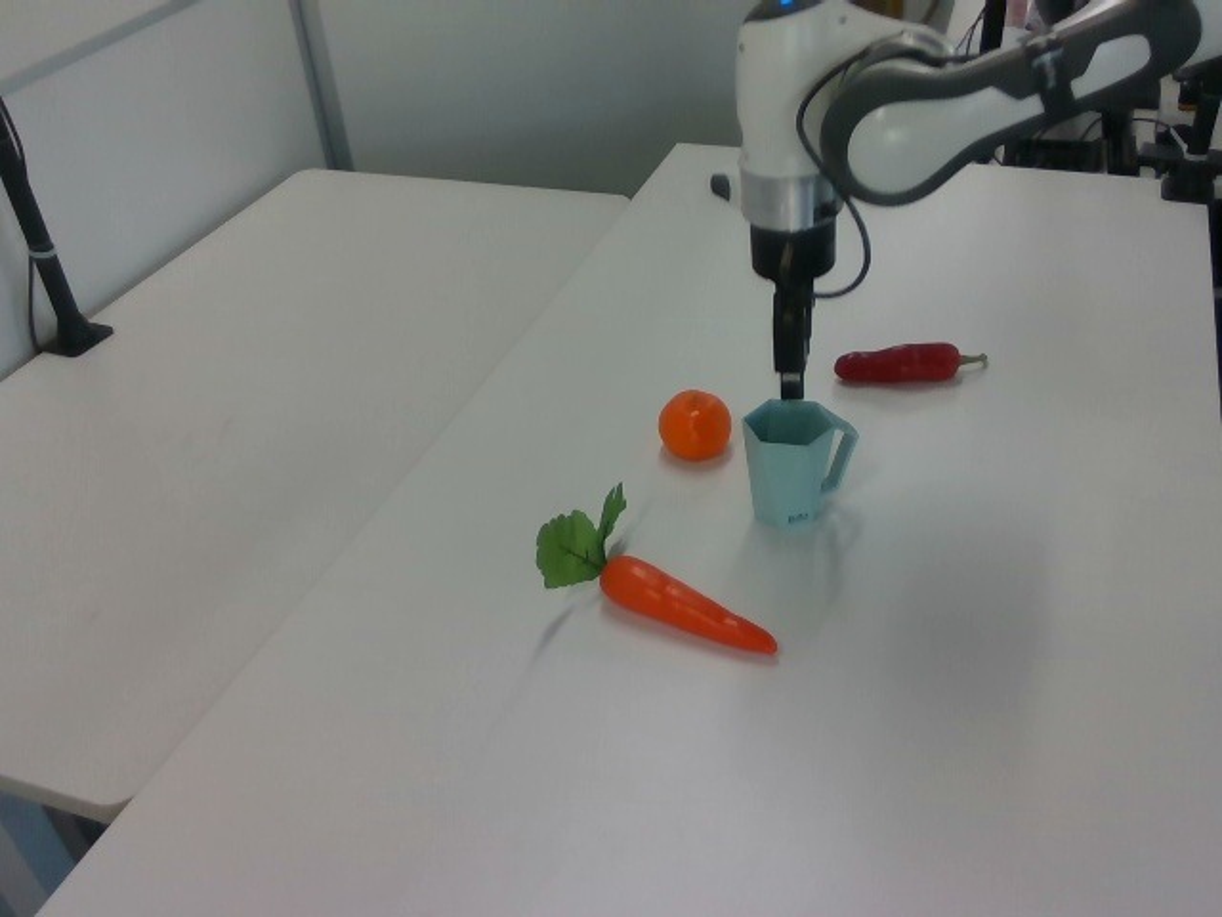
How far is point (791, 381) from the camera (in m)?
1.062
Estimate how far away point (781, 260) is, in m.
1.005
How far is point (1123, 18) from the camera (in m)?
0.776
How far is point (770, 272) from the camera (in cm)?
101.7
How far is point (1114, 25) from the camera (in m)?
0.779
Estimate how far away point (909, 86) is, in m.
0.817
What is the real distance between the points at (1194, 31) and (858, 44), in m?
0.236
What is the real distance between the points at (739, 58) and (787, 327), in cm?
22.6
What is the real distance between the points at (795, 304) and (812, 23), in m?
0.240
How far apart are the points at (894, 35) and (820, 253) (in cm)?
18.8
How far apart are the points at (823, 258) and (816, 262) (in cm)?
0.9
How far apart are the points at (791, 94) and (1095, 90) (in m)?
0.223
